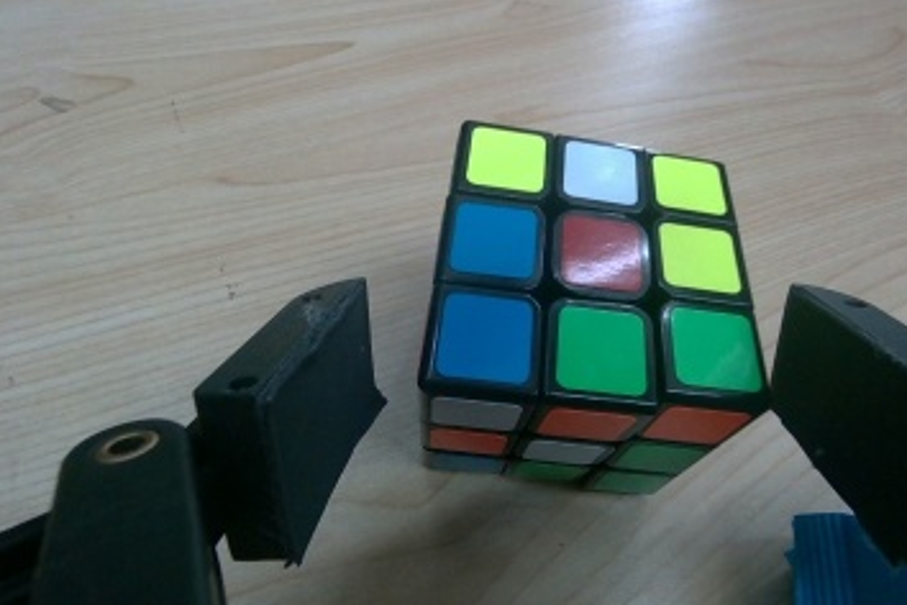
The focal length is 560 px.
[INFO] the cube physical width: 4.8 centimeters
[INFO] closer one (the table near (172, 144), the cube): The cube
